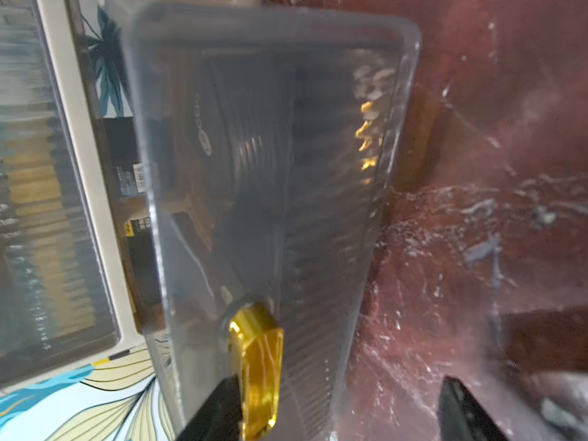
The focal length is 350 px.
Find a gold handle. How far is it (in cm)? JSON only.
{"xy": [256, 335], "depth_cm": 9.0}
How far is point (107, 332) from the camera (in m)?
0.210
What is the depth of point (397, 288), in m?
0.127
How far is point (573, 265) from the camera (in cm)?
7.6
